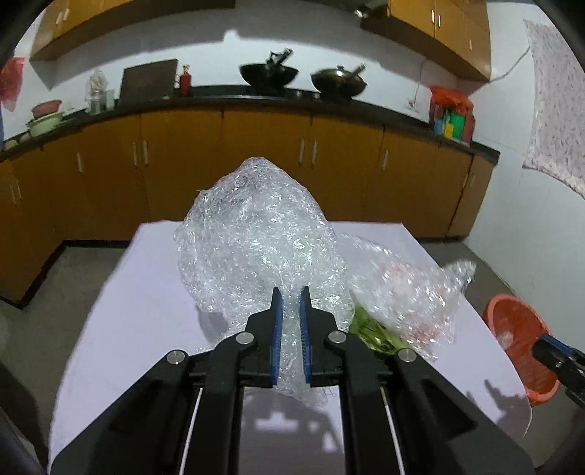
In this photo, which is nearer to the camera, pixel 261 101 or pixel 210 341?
pixel 210 341

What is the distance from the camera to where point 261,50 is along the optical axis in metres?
1.066

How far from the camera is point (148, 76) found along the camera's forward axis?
0.949 metres

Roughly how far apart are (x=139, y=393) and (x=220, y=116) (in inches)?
38.42

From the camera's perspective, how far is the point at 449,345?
0.223 metres

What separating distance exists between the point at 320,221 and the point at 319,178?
0.934m

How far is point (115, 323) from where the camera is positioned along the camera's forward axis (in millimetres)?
196

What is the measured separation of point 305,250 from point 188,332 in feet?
0.586

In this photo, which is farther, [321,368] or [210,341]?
[210,341]

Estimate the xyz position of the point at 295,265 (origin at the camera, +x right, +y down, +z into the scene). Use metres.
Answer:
(0.002, 0.017, 0.133)

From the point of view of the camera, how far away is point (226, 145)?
88.5 cm

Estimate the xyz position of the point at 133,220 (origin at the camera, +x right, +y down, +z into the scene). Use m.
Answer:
(-0.829, -0.089, 0.965)

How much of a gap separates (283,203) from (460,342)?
0.303 metres

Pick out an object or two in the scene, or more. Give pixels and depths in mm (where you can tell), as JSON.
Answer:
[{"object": "white table", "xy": [121, 310], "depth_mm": 215}, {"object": "crumpled clear plastic sheet", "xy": [256, 234]}]

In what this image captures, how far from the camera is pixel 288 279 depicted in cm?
12.8

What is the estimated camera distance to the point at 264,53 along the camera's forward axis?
108.0 centimetres

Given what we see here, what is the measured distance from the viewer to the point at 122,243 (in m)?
1.078

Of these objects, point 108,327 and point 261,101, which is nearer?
point 108,327
